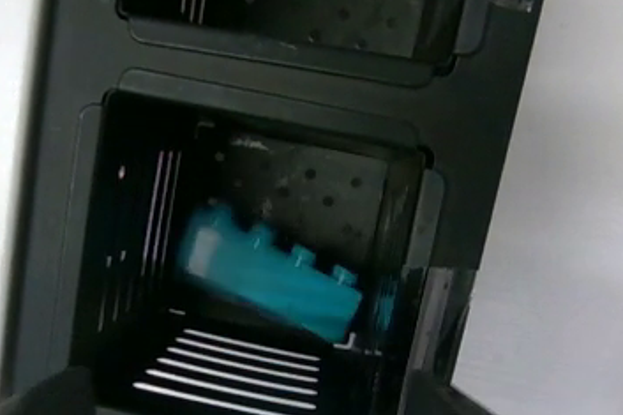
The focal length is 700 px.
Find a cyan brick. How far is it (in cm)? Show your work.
Location: (267, 281)
Endpoints: (185, 232), (354, 316)
Size in the image = sqrt((354 - 185)^2 + (316 - 232)^2) = 189 px
True size ≈ 7.1 cm
Distance = focal length * true size / size in the image = 700 * 7.1 / 189 = 26.3 cm
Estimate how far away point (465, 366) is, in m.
0.292
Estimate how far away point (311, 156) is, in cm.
26.2
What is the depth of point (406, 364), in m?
0.162
